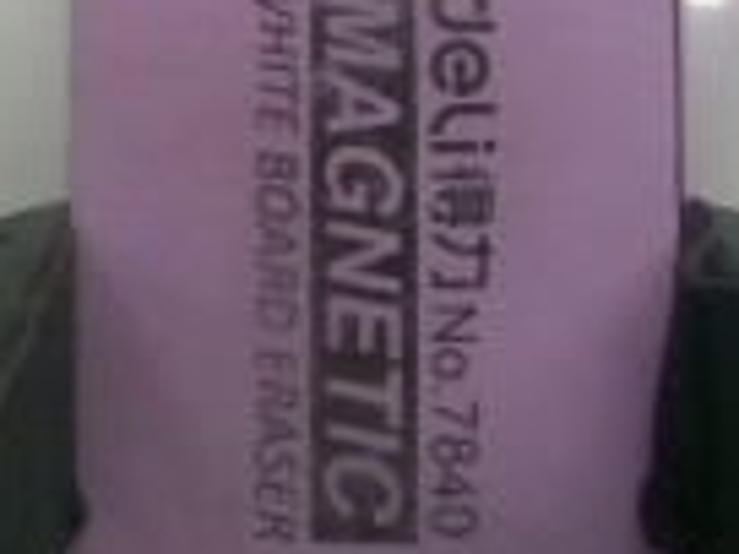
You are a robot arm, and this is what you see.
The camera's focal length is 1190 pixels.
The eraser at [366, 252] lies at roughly ninety-one millimetres from the camera.
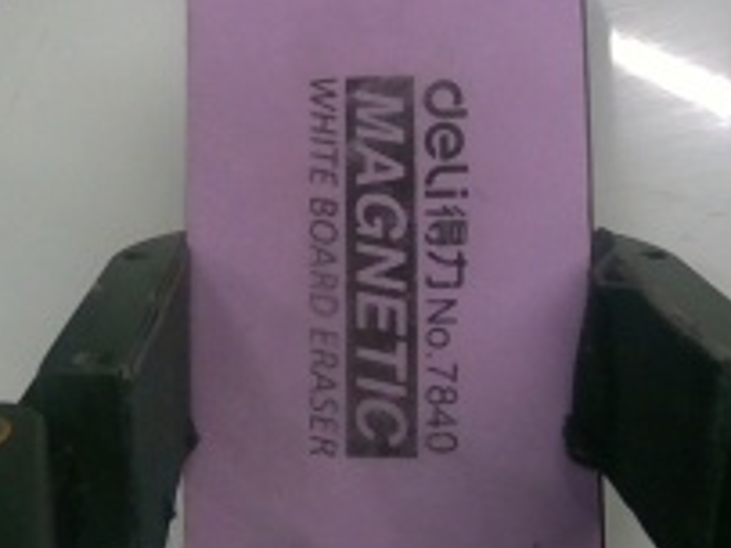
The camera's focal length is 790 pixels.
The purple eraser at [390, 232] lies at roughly eighty-nine millimetres from the camera.
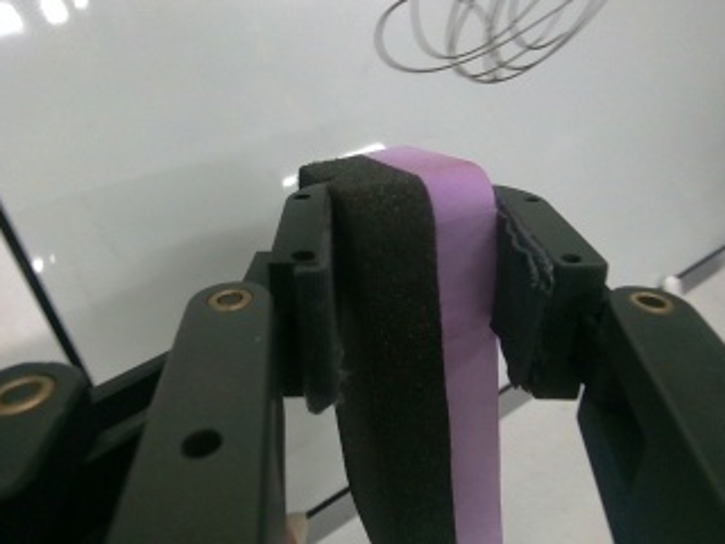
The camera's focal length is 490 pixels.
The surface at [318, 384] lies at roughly eighty-four millimetres from the camera.
